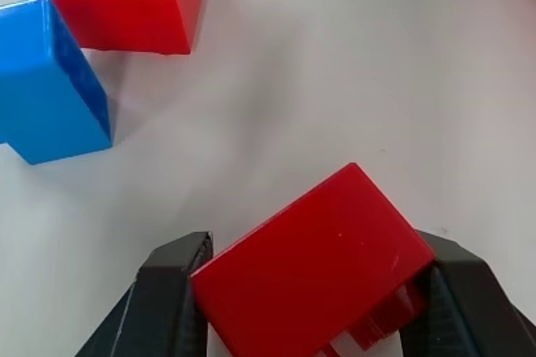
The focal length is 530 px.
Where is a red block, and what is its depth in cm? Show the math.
Position in the image: (314, 264)
Opposite edges: (231, 353), (407, 221)
Apparent size = sqrt((407 - 231)^2 + (353 - 221)^2) = 220 px
Actual size ≈ 3.2 cm
Distance = focal length * actual size / apparent size = 530 * 3.2 / 220 = 7.7 cm
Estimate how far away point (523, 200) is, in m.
0.112
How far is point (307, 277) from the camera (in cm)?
7.5
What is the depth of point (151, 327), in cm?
6.7
